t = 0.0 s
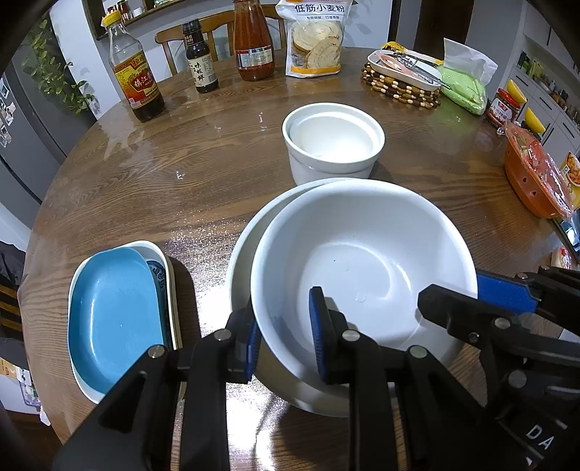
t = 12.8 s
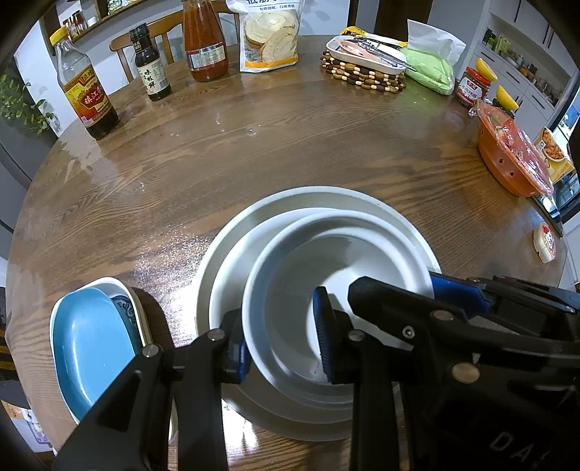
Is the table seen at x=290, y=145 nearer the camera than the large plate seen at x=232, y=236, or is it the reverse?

the large plate

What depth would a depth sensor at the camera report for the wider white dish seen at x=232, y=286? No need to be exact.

approx. 10 centimetres

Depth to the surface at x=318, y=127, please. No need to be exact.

approx. 24 centimetres

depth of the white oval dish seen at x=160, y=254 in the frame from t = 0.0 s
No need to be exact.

approx. 16 centimetres

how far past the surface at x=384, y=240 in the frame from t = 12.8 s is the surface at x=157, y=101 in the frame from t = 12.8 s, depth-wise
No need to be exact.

approx. 18 centimetres

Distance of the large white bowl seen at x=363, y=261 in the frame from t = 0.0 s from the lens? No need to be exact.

approx. 13 centimetres

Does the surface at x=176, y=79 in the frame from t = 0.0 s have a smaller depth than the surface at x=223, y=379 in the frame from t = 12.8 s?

no

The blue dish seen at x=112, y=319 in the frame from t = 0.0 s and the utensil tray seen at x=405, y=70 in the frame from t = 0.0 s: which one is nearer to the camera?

the blue dish

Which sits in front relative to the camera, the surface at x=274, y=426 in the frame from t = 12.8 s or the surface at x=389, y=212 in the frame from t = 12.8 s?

the surface at x=274, y=426 in the frame from t = 12.8 s

